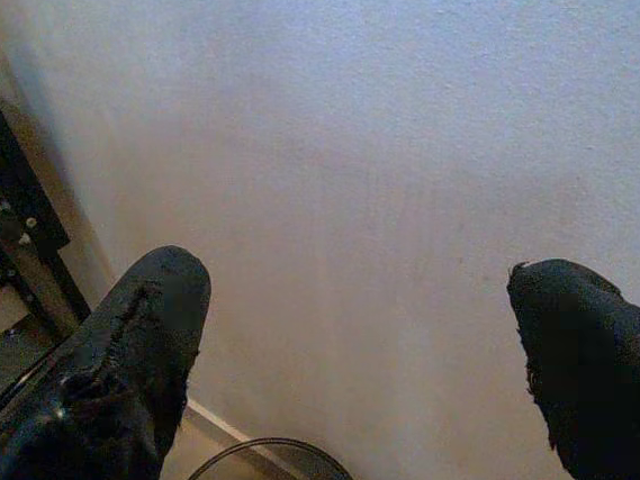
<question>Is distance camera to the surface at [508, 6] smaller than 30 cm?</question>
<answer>Yes</answer>
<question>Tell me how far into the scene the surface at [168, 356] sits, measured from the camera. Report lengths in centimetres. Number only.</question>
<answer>7.6</answer>
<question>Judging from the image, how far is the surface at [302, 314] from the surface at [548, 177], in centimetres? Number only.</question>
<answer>27.7</answer>
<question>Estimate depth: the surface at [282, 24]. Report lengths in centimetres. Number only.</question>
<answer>27.6</answer>
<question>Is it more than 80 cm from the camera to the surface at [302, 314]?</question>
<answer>No</answer>
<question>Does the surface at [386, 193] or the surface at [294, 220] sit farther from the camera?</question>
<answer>surface at [294, 220]</answer>
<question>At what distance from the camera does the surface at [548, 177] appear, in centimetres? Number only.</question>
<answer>24.3</answer>
